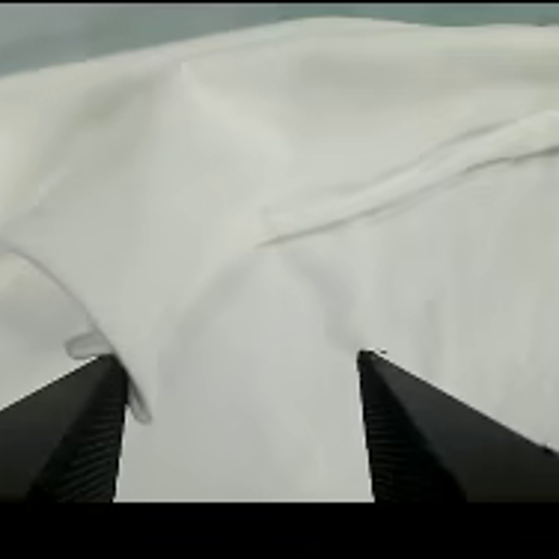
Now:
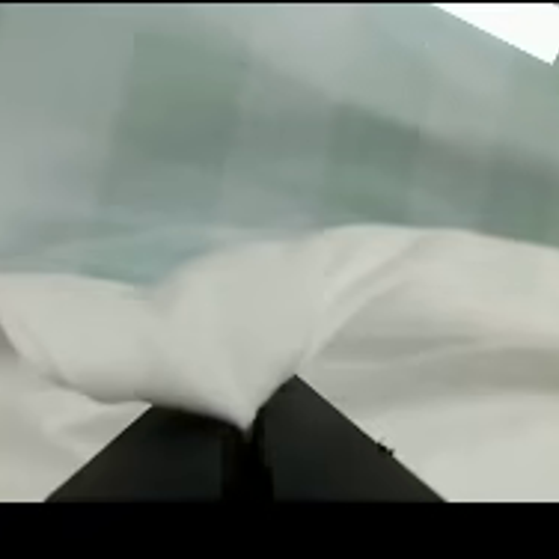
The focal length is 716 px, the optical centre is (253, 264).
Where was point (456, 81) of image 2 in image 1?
out of view
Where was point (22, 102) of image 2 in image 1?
out of view
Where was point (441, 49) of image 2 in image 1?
out of view
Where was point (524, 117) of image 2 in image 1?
out of view
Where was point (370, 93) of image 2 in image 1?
out of view
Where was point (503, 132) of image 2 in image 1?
out of view
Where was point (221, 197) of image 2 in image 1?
out of view
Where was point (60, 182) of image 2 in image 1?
out of view
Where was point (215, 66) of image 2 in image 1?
out of view
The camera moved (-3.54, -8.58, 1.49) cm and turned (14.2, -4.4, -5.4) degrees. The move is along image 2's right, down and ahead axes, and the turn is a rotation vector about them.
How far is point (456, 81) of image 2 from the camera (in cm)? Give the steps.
Same point in image 1: out of view, so can't triangulate
Depth by eye ≈ 28.5 cm
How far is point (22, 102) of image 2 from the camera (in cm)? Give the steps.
Same point in image 1: out of view, so can't triangulate
Depth by eye ≈ 20.8 cm
